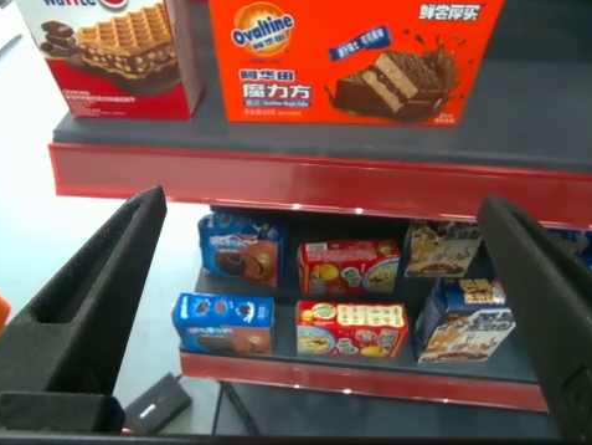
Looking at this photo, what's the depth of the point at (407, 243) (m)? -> 0.676 m
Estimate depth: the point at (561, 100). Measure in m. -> 0.330 m
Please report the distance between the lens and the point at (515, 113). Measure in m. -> 0.317 m
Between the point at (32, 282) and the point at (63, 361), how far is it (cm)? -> 161.7 cm
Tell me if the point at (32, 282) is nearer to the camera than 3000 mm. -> Yep
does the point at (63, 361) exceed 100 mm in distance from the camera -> Nope
